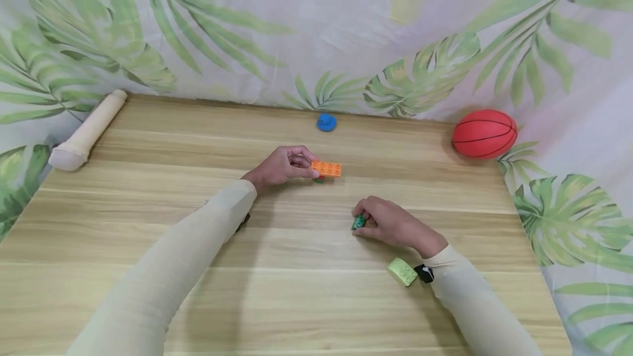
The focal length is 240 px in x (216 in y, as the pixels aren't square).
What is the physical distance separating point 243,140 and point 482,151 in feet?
1.869

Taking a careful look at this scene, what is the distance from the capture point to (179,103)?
0.604 metres

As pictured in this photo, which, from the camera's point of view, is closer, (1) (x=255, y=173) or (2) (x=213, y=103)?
(1) (x=255, y=173)

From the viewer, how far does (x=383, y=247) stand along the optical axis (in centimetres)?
48.0

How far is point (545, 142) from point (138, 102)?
94.6 cm

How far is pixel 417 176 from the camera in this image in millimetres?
578

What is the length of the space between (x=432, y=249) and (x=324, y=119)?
0.394 meters

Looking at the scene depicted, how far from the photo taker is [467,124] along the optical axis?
58.3 cm

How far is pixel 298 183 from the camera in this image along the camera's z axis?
53.2cm

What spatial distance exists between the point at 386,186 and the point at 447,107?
305 millimetres

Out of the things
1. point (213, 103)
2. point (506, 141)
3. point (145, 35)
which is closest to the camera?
point (145, 35)

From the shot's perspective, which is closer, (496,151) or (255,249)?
(255,249)

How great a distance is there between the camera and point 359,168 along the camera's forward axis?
0.571 m

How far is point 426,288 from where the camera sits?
0.454 meters

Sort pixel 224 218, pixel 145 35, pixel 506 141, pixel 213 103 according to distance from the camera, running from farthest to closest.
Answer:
pixel 213 103 > pixel 506 141 > pixel 145 35 > pixel 224 218

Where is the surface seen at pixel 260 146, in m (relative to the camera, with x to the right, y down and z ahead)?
(-0.157, -0.083, 0.561)

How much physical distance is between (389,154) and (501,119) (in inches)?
9.98

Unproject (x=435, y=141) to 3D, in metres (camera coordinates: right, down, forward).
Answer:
(0.289, -0.110, 0.646)

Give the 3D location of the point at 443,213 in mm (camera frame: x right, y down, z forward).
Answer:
(259, 89, 538)

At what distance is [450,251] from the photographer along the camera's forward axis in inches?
14.41

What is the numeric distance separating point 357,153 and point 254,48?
0.325 meters

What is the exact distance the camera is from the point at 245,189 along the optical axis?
1.273ft

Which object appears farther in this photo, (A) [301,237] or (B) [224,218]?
(A) [301,237]
